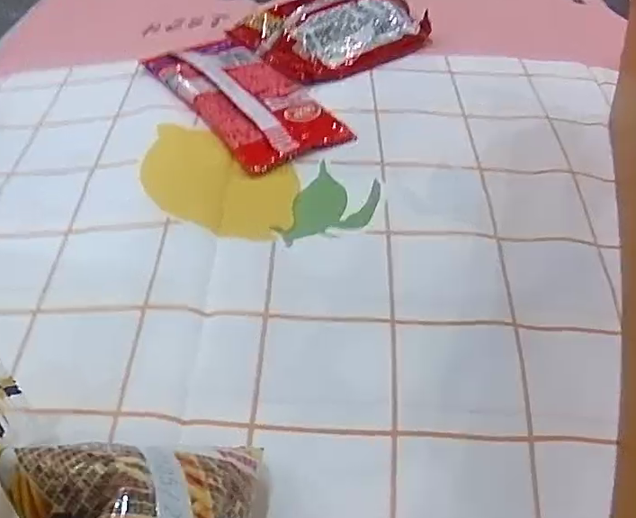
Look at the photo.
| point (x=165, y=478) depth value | 12.5 cm. |
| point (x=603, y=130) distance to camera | 35.0 cm. |
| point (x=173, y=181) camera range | 31.4 cm. |
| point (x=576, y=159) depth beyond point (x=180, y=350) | 8.6 cm. |
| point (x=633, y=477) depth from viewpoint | 18.5 cm. |
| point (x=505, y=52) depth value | 41.1 cm. |
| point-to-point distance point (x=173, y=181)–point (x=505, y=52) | 23.6 cm. |
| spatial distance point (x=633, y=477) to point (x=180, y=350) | 16.5 cm. |
